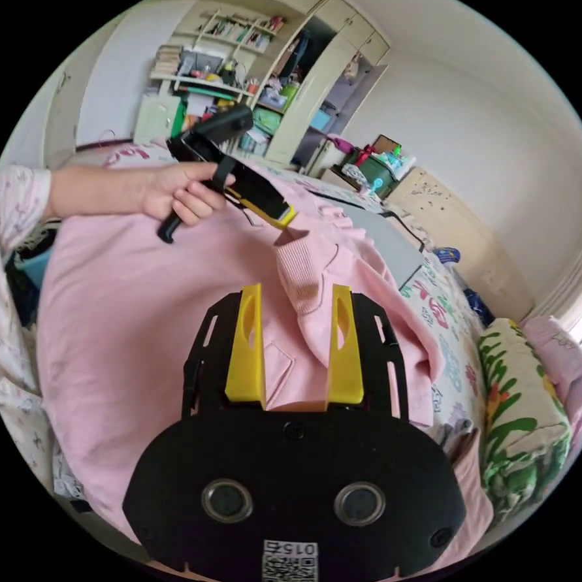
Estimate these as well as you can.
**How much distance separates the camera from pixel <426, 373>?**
Approx. 11.3 in.

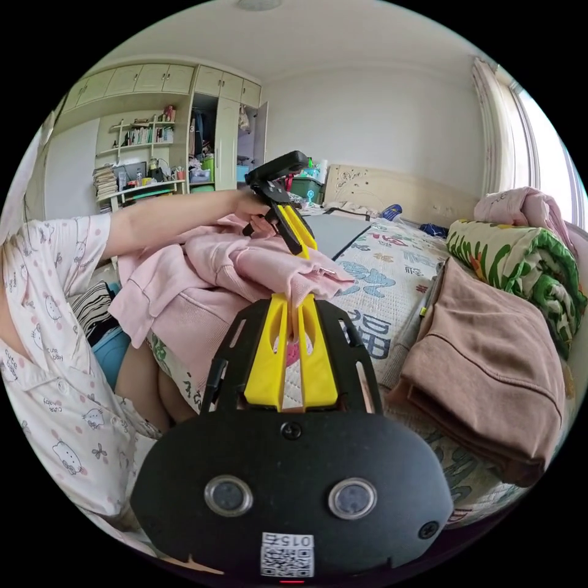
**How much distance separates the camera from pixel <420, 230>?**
Approx. 72.2 in.

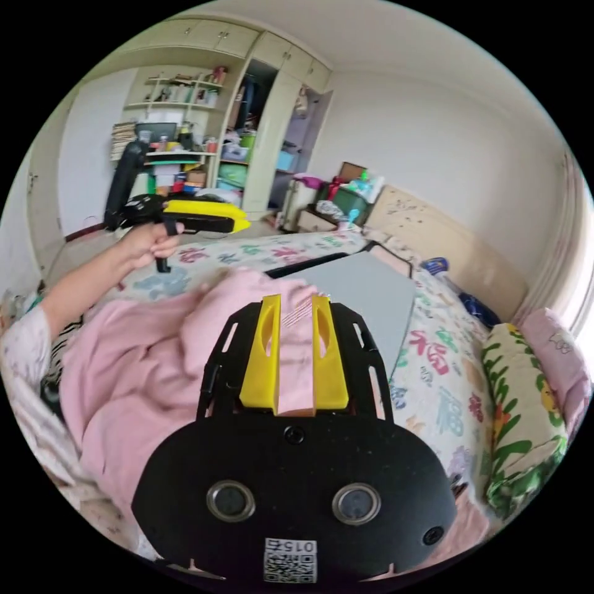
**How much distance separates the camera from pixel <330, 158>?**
Approx. 96.1 in.

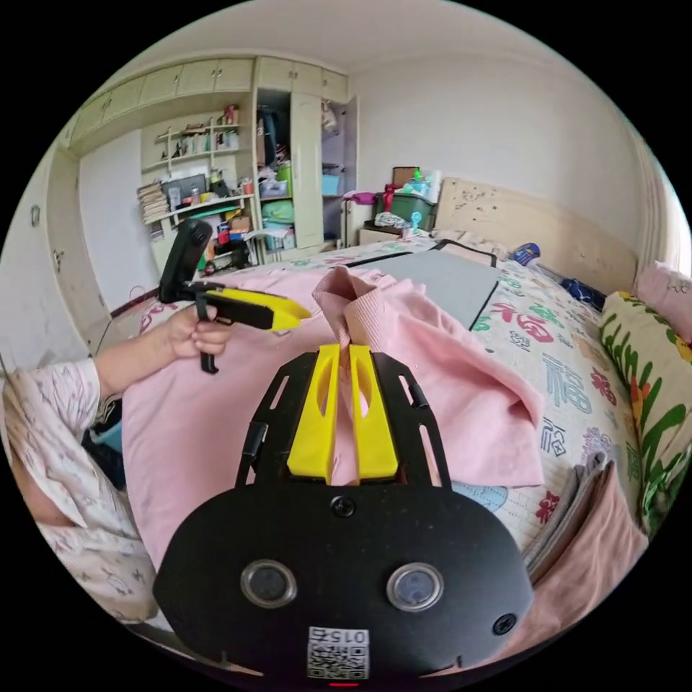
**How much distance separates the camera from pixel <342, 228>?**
Approx. 113.2 in.

